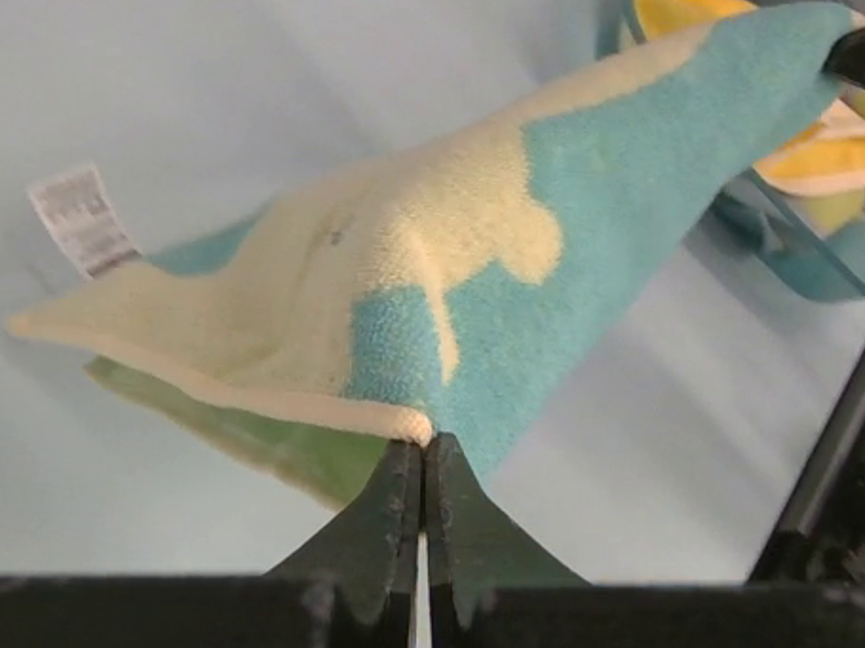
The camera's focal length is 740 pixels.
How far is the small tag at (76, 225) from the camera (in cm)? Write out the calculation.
Real span ≈ 3.2 cm
Endpoints: (54, 237), (111, 207)
Span in pixels = sqrt((111 - 54)^2 + (237 - 207)^2) = 64 px
Distance from the camera = focal length * real span / span in pixels = 740 * 3.2 / 64 = 37.0 cm
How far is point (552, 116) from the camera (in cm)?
20.0
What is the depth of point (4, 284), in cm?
35.6
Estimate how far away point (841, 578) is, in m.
0.548
